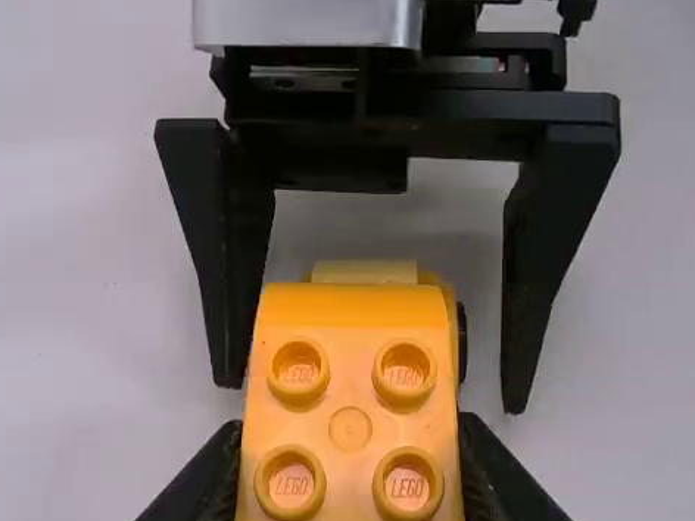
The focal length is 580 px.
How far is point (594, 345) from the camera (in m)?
0.197
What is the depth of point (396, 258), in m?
0.226
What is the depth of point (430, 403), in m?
0.087
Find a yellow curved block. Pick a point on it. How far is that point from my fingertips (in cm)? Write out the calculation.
Where the fingertips would meet: at (351, 449), depth ≈ 9.5 cm
Yellow curved block: at (351, 499), depth ≈ 7.9 cm
Forward = object depth - fingertip depth = 7.9 - 9.5 = -1.6 cm
Right of the fingertips ≈ 0.0 cm
Down from the fingertips ≈ 0.1 cm
Total distance = √(forward² + right² + down²) = √((-1.6)² + 0.0² + 0.1²) = 1.6 cm
